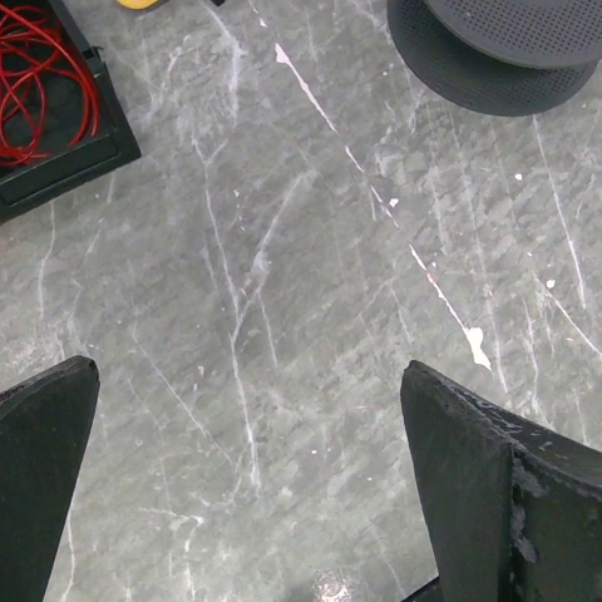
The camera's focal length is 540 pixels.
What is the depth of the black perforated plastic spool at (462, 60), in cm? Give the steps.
Real span ≈ 16.3 cm
Endpoints: (392, 35), (566, 98)
Apparent span = √((566 - 392)² + (98 - 35)²) = 185 px
Distance = focal length · real span / apparent span = 540 · 16.3 / 185 = 47.6 cm
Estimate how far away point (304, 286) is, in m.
0.424
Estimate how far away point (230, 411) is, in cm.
40.0
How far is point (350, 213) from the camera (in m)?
0.440
